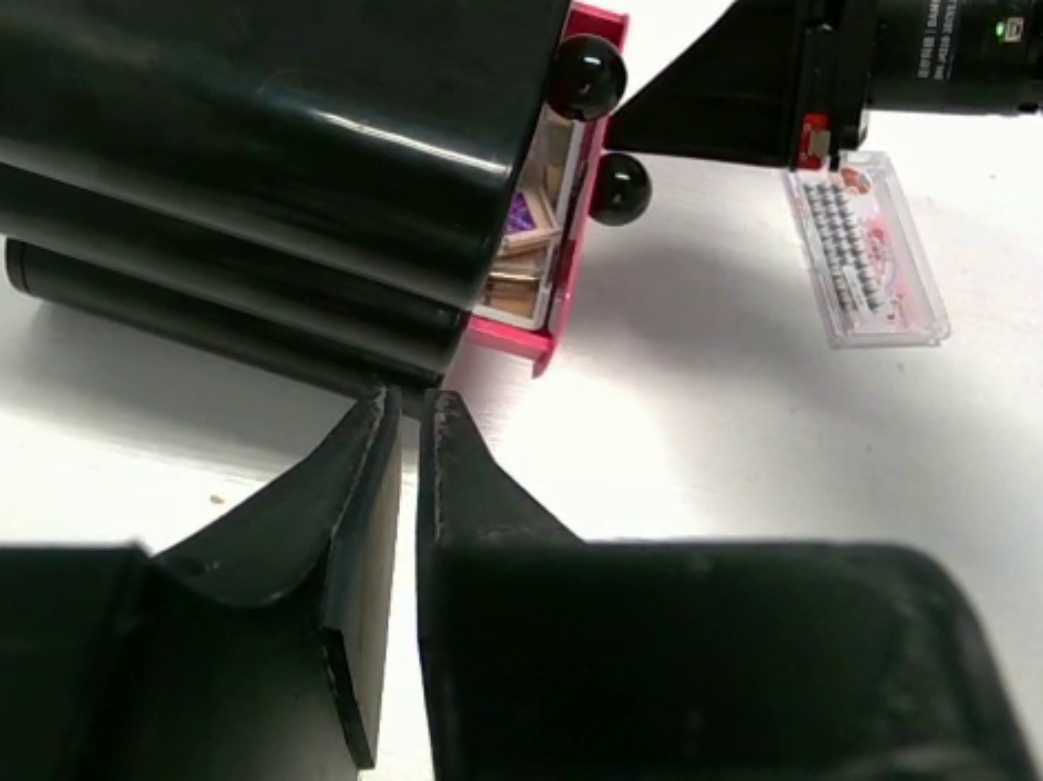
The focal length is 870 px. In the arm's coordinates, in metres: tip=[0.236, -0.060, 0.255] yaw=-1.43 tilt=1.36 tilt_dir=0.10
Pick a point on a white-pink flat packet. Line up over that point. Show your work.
White-pink flat packet: pixel (866, 247)
Spot straight below the gripper: (325, 612)
Gap right in the picture ~ 0.289 m
Gap up in the picture ~ 0.201 m
Picture right, in the arm's axes = (cos(yaw), sin(yaw)) = (cos(-1.43), sin(-1.43)) = (0.140, -0.990)
Picture up, in the arm's axes = (-sin(yaw), cos(yaw)) = (0.990, 0.140)
Move = gap right * picture right + gap up * picture up = 0.289 * (0.140, -0.990) + 0.201 * (0.990, 0.140) = (0.239, -0.258) m
New position = tip + move = (0.236, -0.060) + (0.239, -0.258) = (0.475, -0.318) m
Distance to move = sqrt(0.239**2 + (-0.258)**2) = 0.352 m
Lined up to begin with (within 0.02 m)? 0.352 >= 0.02, so no
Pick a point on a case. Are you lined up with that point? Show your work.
Case: pixel (238, 16)
Spot straight below the gripper: (325, 612)
Gap right in the picture ~ -0.047 m
Gap up in the picture ~ 0.145 m
Picture right, in the arm's axes = (cos(yaw), sin(yaw)) = (cos(-1.43), sin(-1.43)) = (0.140, -0.990)
Picture up, in the arm's axes = (-sin(yaw), cos(yaw)) = (0.990, 0.140)
Move = gap right * picture right + gap up * picture up = -0.047 * (0.140, -0.990) + 0.145 * (0.990, 0.140) = (0.137, 0.067) m
New position = tip + move = (0.236, -0.060) + (0.137, 0.067) = (0.373, 0.007) m
Distance to move = sqrt(0.137**2 + 0.067**2) = 0.153 m
Lined up (within 0.02 m)? 0.153 >= 0.02, so no
